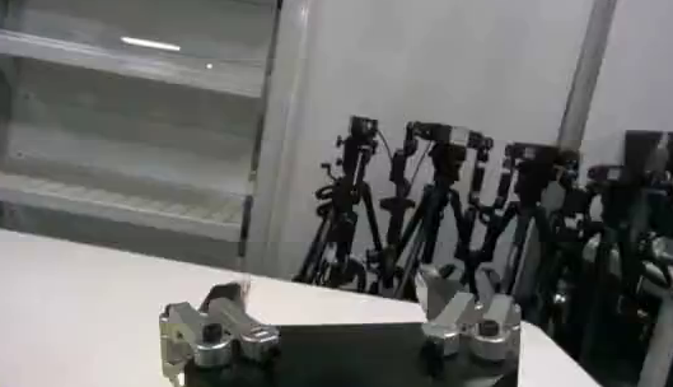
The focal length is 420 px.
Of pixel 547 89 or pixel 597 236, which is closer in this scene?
pixel 597 236

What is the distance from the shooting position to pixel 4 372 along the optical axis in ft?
1.008

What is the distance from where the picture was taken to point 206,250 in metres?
1.401

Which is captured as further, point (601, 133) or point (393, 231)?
point (601, 133)

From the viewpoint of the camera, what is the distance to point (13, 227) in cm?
136.8

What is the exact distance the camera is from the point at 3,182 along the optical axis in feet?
3.508

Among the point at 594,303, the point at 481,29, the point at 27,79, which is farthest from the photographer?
the point at 481,29

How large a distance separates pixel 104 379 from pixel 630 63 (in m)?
1.898

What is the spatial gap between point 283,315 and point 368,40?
4.143 feet

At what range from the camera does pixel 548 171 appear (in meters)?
1.193

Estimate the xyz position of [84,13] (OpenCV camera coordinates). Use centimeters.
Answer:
(-81.6, -58.2, 134.0)

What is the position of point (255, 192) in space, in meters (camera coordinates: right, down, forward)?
(-0.185, -0.001, 0.950)

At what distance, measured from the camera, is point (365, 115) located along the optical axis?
1.569 m

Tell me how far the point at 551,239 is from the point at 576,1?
0.964 meters

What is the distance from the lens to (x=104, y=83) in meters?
1.357

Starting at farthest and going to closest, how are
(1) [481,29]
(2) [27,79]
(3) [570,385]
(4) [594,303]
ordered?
(1) [481,29] → (2) [27,79] → (4) [594,303] → (3) [570,385]

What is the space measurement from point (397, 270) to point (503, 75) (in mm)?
874

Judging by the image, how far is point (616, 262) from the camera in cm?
119.8

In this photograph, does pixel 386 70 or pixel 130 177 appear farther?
pixel 386 70

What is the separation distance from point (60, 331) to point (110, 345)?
5.2 centimetres

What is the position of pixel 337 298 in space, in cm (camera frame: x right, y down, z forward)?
(0.1, 14.3, 57.5)

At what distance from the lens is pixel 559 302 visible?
1.090 meters

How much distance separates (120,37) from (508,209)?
4.419ft
